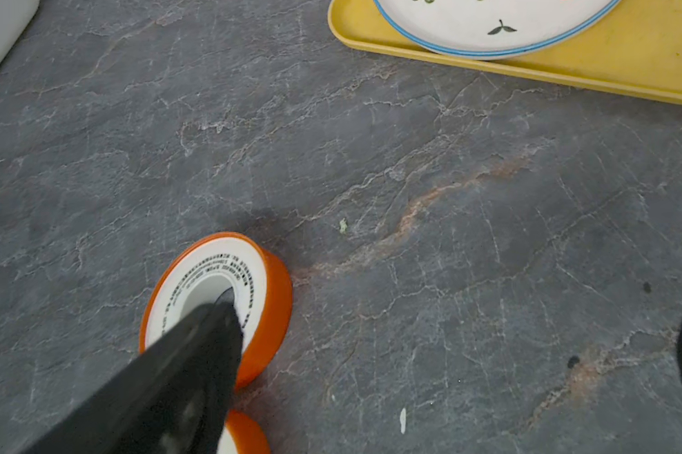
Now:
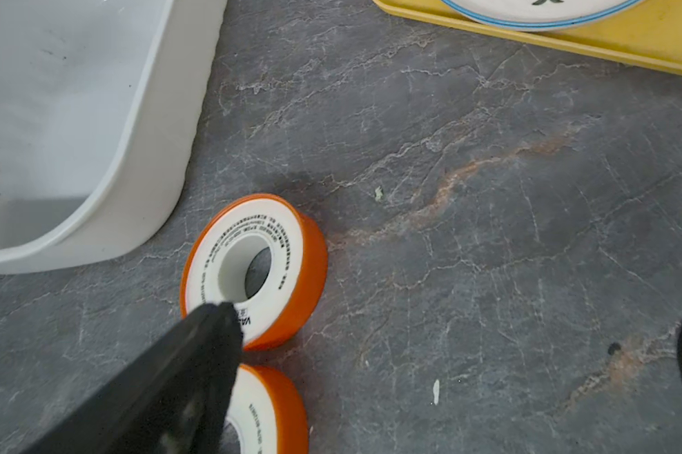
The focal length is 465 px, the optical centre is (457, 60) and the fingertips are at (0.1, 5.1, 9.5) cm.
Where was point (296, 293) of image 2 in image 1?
[260, 332]
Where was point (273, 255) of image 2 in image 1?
[236, 294]
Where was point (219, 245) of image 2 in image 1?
[181, 288]
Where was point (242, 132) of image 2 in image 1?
[205, 171]
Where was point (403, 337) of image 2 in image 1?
[369, 367]
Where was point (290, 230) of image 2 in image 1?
[253, 267]
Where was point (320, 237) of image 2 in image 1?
[285, 273]
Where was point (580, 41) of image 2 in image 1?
[533, 67]
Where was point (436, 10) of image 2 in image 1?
[396, 42]
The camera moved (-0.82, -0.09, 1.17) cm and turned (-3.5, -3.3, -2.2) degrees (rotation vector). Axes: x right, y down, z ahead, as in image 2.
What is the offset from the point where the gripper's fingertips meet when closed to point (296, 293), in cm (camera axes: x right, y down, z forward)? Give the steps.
Match in image 1: (260, 332)
Lens distortion: small, but non-square pixels can throw off triangulation
Depth by eye ~ 23.0 cm
Right of the camera ~ -8.0 cm
Down from the camera ~ 10.8 cm
From the fingertips = (right, down, depth) - fingertips = (-8.0, 10.8, 23.0) - (0.1, 5.1, 9.5) = (-8.1, 5.7, 13.5) cm
Would the fingertips close on that exact spot? no
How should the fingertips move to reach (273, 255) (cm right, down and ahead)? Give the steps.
Match in image 1: (236, 294)
Lens distortion: small
Without the rotation = (236, 294) rotated by (3.5, 3.3, 2.2) degrees = (266, 247)
Shift in y = 247 - 255 = -8 px, too small to triangulate
Depth by eye ~ 24.1 cm
Right of the camera ~ -9.5 cm
Down from the camera ~ 9.4 cm
From the fingertips = (right, down, depth) - fingertips = (-9.5, 9.4, 24.1) - (0.1, 5.1, 9.5) = (-9.6, 4.3, 14.6) cm
Would the fingertips close on that exact spot? no
